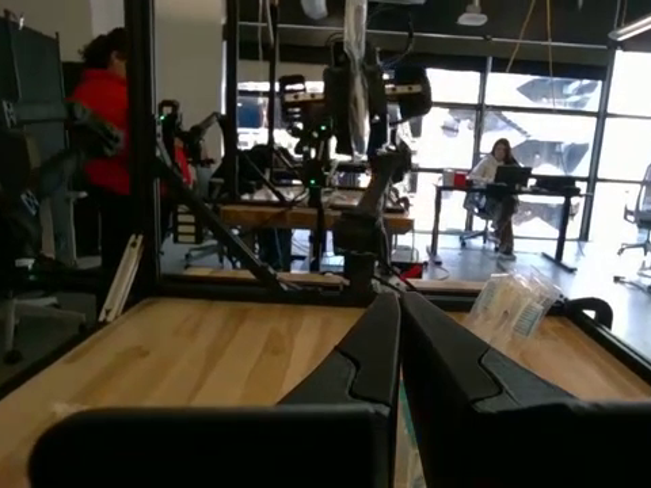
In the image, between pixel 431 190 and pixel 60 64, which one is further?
pixel 431 190

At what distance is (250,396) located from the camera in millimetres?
487

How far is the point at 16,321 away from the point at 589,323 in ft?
9.41

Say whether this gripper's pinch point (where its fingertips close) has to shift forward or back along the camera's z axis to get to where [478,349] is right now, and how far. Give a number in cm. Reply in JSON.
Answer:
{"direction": "back", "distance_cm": 3.5}

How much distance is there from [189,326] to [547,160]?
4327 millimetres

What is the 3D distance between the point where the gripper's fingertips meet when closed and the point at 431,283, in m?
0.73

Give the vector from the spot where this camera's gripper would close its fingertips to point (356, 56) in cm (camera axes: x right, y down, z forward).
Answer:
(1.3, -21.7, 35.6)

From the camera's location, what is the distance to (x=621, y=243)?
4.00m

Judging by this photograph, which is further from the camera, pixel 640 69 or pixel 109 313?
pixel 640 69

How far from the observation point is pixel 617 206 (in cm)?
408.0

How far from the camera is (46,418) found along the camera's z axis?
444mm

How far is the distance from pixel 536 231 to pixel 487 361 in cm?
450.9

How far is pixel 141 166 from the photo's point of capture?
0.73 meters

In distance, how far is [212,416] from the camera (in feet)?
0.12

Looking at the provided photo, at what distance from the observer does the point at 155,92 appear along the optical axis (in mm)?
718

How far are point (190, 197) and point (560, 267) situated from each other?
3.92 m

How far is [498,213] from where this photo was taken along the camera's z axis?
12.924 feet

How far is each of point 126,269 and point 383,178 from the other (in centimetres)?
43.0

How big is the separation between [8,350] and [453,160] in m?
3.71

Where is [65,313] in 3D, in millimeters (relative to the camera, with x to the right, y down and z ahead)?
(-1459, 394, 2621)

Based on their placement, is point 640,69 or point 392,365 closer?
point 392,365

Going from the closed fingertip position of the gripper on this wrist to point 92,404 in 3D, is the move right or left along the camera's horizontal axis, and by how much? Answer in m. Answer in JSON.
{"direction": "left", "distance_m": 0.256}

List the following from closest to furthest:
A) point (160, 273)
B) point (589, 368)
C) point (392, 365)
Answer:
1. point (392, 365)
2. point (589, 368)
3. point (160, 273)

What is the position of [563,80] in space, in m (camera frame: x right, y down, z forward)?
(2.259, -1.553, 3.960)

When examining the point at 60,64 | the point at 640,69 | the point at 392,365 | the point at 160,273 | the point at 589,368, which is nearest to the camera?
the point at 392,365

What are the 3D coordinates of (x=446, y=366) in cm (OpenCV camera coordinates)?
(2.0, 2.0, 6.9)

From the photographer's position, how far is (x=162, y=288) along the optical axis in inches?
30.37
